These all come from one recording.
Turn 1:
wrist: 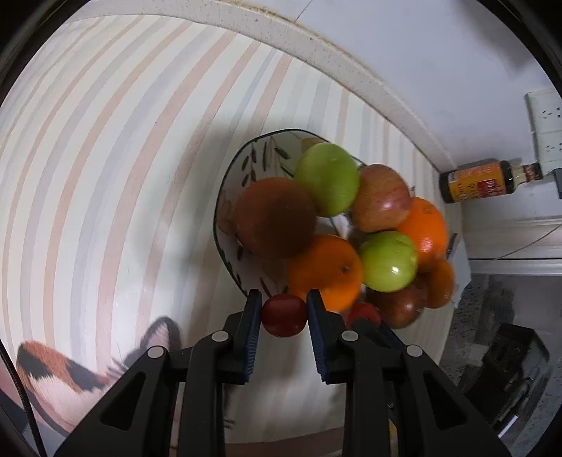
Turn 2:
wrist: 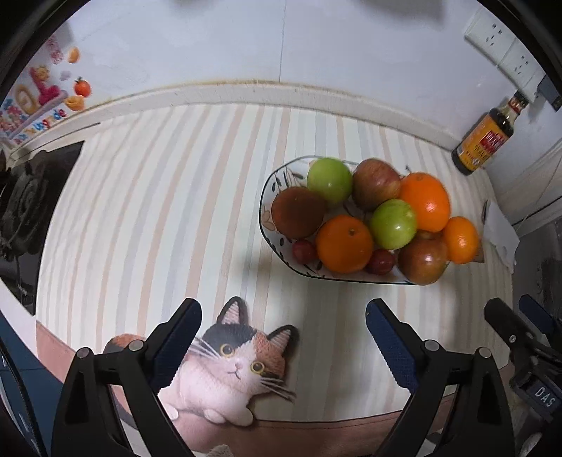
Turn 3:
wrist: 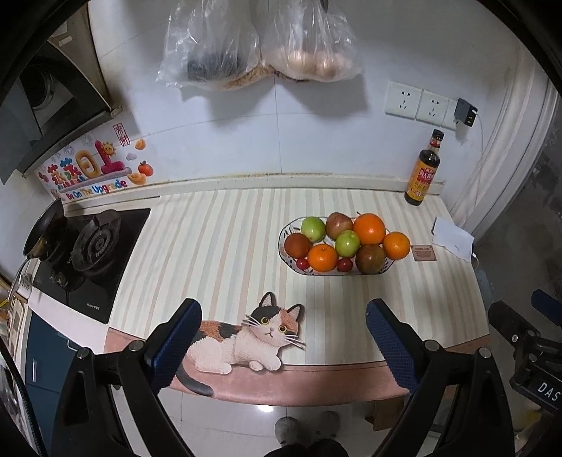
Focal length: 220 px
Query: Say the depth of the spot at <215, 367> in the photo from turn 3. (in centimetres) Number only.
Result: 34.7
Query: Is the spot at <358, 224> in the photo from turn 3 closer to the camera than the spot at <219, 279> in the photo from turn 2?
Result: Nope.
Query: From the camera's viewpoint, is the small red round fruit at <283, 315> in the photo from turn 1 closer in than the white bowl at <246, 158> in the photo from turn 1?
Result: Yep.
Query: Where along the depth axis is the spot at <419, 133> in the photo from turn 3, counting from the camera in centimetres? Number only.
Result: 43.6
